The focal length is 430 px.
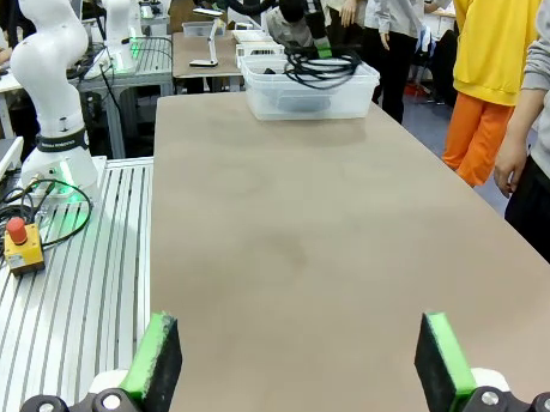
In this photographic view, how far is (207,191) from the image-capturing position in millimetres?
747

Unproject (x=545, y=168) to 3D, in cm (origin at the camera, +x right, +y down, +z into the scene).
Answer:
(60.0, -8.5, 83.5)

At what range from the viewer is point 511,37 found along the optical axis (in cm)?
154.1

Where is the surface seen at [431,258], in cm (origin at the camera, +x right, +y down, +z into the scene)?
(23.1, 7.7, 61.1)

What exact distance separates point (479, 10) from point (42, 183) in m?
1.758

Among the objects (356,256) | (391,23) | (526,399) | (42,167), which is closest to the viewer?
(526,399)

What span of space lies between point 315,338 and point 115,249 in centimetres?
50.6

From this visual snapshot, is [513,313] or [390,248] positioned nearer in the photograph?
[513,313]

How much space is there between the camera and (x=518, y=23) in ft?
4.907

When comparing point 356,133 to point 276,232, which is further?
point 356,133

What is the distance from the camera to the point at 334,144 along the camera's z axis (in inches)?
36.55

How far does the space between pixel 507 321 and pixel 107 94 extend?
1.921 metres

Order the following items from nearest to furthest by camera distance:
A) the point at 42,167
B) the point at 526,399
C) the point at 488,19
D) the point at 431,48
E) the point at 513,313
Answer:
the point at 526,399 → the point at 513,313 → the point at 42,167 → the point at 488,19 → the point at 431,48

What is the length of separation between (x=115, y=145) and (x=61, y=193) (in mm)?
1205

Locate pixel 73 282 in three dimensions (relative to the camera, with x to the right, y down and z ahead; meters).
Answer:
(-0.376, 0.141, 0.745)

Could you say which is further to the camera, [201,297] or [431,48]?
[431,48]

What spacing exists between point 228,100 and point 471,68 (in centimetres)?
120.0

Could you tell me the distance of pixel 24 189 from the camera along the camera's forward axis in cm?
90.2

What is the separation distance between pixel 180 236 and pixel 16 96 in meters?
2.183

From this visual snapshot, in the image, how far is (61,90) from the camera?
876mm

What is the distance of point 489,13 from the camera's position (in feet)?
5.125

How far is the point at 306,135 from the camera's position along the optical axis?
0.955 m

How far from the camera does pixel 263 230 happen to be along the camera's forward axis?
0.658 m
